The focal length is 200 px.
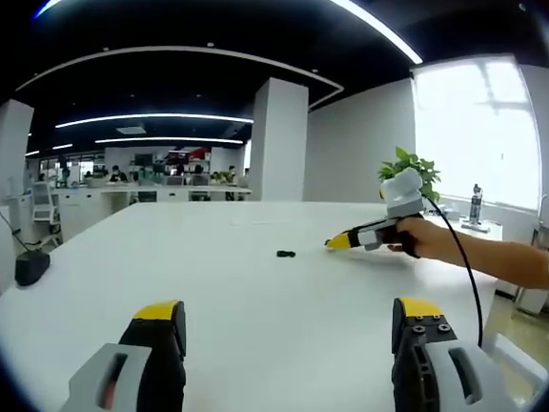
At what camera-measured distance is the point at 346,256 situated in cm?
34.9

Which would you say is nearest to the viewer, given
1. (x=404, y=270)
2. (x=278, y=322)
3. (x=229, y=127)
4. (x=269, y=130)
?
(x=278, y=322)

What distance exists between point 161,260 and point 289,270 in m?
0.19

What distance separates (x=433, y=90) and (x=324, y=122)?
220.4 centimetres

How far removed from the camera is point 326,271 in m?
0.28

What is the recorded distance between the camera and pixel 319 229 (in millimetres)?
548

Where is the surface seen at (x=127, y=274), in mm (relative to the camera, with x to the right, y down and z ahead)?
(-194, 88, 202)

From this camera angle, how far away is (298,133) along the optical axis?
10.227ft

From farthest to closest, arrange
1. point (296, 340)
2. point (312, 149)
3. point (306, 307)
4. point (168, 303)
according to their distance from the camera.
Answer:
point (312, 149), point (306, 307), point (296, 340), point (168, 303)

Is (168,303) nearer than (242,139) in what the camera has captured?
Yes

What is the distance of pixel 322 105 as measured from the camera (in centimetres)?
363.4

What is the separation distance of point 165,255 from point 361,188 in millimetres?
2953

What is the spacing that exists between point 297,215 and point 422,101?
2581mm

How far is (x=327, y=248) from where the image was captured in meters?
0.39

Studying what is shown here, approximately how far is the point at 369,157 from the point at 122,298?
306.4cm

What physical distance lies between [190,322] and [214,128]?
573.3cm

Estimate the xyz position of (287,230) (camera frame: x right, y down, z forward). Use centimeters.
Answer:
(3.3, 6.3, 51.8)

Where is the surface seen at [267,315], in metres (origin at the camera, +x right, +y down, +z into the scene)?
(-0.008, 0.107, 0.179)

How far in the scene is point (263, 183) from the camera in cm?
298.7

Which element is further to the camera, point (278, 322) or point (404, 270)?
point (404, 270)

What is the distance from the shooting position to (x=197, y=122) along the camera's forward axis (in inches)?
188.08

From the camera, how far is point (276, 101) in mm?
2898

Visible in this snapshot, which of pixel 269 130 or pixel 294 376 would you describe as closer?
pixel 294 376
